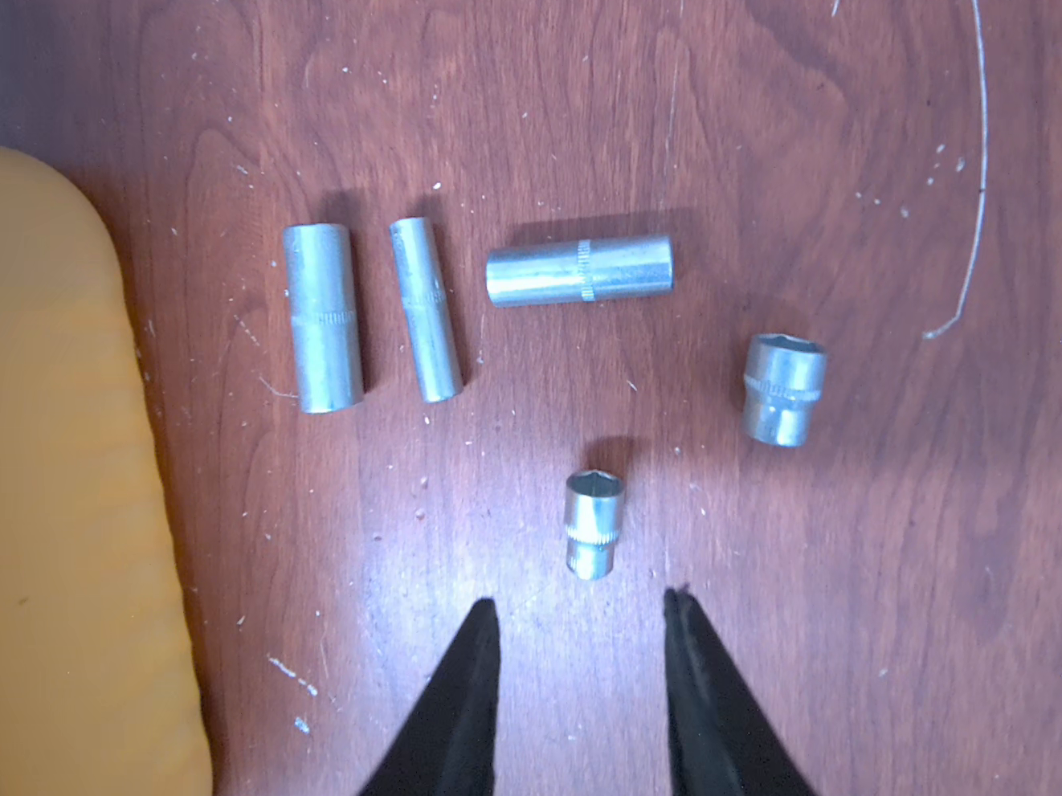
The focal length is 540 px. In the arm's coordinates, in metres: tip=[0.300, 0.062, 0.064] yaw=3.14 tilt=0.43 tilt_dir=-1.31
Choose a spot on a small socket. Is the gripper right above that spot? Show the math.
Small socket: pixel (592, 525)
Spot straight below the gripper: (618, 531)
Offset right in the picture ≈ -0.006 m
Offset up in the picture ≈ 0.002 m
Picture right, in the arm's axes = (cos(yaw), sin(yaw)) = (cos(3.14), sin(3.14)) = (-1.000, 0.002)
Picture up, in the arm's axes = (-sin(yaw), cos(yaw)) = (-0.002, -1.000)
Move = offset right · picture right + offset up · picture up = -0.006 · (-1.000, 0.002) + 0.002 · (-0.002, -1.000) = (0.006, -0.002) m
New position = tip + move = (0.300, 0.062) + (0.006, -0.002) = (0.306, 0.060) m
Distance to move = √(0.006² + (-0.002)²) = 0.006 m
Lined up (within 0.02 m)? 0.006 < 0.02, so yes
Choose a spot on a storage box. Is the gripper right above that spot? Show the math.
Storage box: pixel (54, 434)
Spot straight below the gripper: (618, 531)
Offset right in the picture ≈ -0.137 m
Offset up in the picture ≈ 0.023 m
Picture right, in the arm's axes = (cos(yaw), sin(yaw)) = (cos(3.14), sin(3.14)) = (-1.000, 0.002)
Picture up, in the arm's axes = (-sin(yaw), cos(yaw)) = (-0.002, -1.000)
Move = offset right · picture right + offset up · picture up = -0.137 · (-1.000, 0.002) + 0.023 · (-0.002, -1.000) = (0.137, -0.023) m
New position = tip + move = (0.300, 0.062) + (0.137, -0.023) = (0.437, 0.039) m
Distance to move = √(0.137² + (-0.023)²) = 0.139 m
Lined up (within 0.02 m)? 0.139 ≥ 0.02, so no
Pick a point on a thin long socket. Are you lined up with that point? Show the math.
Thin long socket: pixel (425, 308)
Spot straight below the gripper: (618, 531)
Offset right in the picture ≈ -0.053 m
Offset up in the picture ≈ 0.052 m
Picture right, in the arm's axes = (cos(yaw), sin(yaw)) = (cos(3.14), sin(3.14)) = (-1.000, 0.002)
Picture up, in the arm's axes = (-sin(yaw), cos(yaw)) = (-0.002, -1.000)
Move = offset right · picture right + offset up · picture up = -0.053 · (-1.000, 0.002) + 0.052 · (-0.002, -1.000) = (0.053, -0.052) m
New position = tip + move = (0.300, 0.062) + (0.053, -0.052) = (0.353, 0.010) m
Distance to move = √(0.053² + (-0.052)²) = 0.074 m
Lined up (within 0.02 m)? 0.074 ≥ 0.02, so no
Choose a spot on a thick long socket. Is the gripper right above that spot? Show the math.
Thick long socket: pixel (323, 316)
Spot straight below the gripper: (618, 531)
Offset right in the picture ≈ -0.080 m
Offset up in the picture ≈ 0.050 m
Picture right, in the arm's axes = (cos(yaw), sin(yaw)) = (cos(3.14), sin(3.14)) = (-1.000, 0.002)
Picture up, in the arm's axes = (-sin(yaw), cos(yaw)) = (-0.002, -1.000)
Move = offset right · picture right + offset up · picture up = -0.080 · (-1.000, 0.002) + 0.050 · (-0.002, -1.000) = (0.080, -0.050) m
New position = tip + move = (0.300, 0.062) + (0.080, -0.050) = (0.380, 0.012) m
Distance to move = √(0.080² + (-0.050)²) = 0.094 m
Lined up (within 0.02 m)? 0.094 ≥ 0.02, so no
